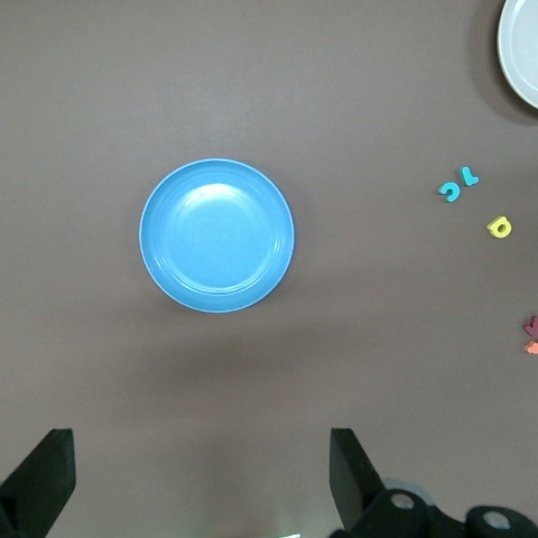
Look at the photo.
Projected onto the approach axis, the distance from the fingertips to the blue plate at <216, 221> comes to 41.3cm.
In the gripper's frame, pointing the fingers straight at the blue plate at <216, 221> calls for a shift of 0.9cm to the left and 9.5cm up.
